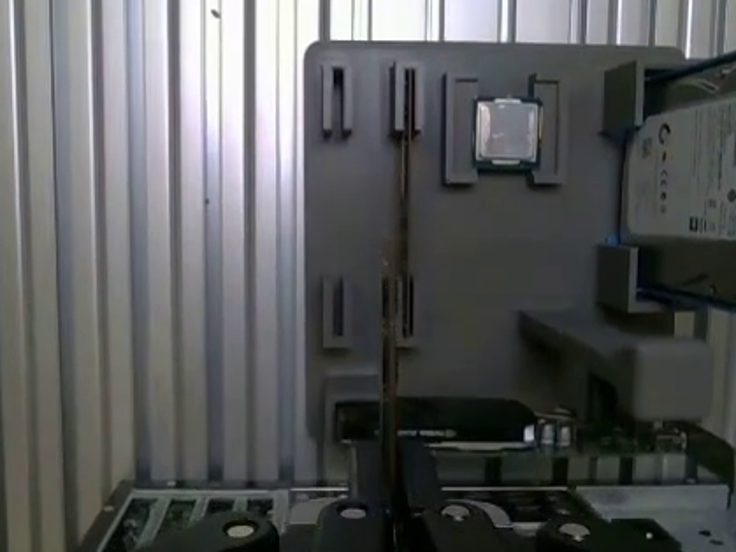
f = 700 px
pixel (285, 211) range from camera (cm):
37.1
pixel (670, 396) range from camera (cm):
25.0
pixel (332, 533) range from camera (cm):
10.2
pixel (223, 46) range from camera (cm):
36.0
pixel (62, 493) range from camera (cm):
37.5
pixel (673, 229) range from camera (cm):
32.9
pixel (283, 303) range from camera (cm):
37.6
